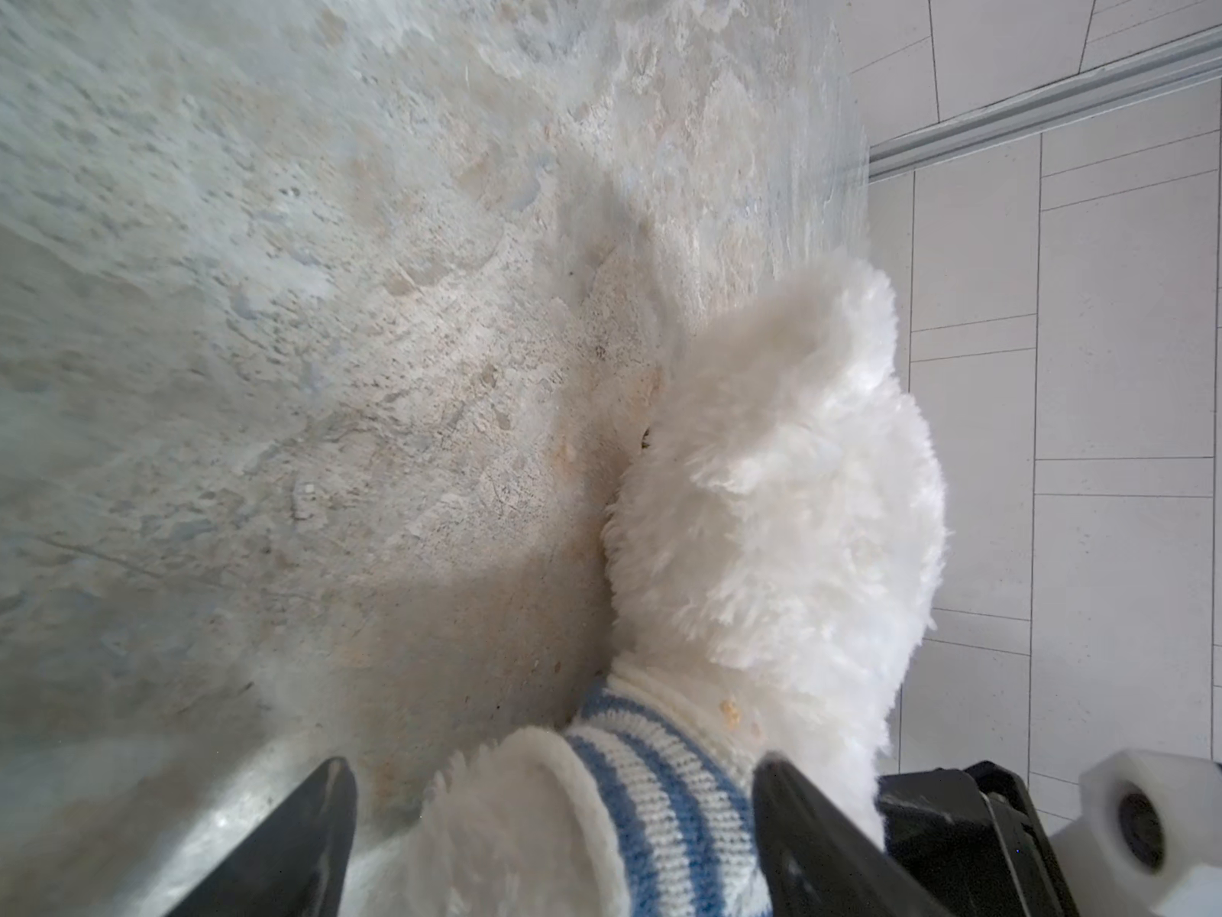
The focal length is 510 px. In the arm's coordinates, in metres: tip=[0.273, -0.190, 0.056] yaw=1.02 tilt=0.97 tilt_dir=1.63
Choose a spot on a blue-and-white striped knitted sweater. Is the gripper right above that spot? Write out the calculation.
Blue-and-white striped knitted sweater: at (677, 804)
Spot straight below the gripper: (391, 716)
Gap right in the picture ~ 0.034 m
Gap up in the picture ~ -0.015 m
Picture right, in the arm's axes = (cos(yaw), sin(yaw)) = (cos(1.02), sin(1.02)) = (0.523, 0.852)
Picture up, in the arm's axes = (-sin(yaw), cos(yaw)) = (-0.852, 0.523)
Move = gap right * picture right + gap up * picture up = 0.034 * (0.523, 0.852) + (-0.015) * (-0.852, 0.523) = (0.031, 0.021) m
Goal = tip + move = (0.273, -0.190) + (0.031, 0.021) = (0.304, -0.169) m
Distance to move = sqrt(0.031**2 + 0.021**2) = 0.037 m
Lined up (within 0.02 m)? 0.037 >= 0.02, so no
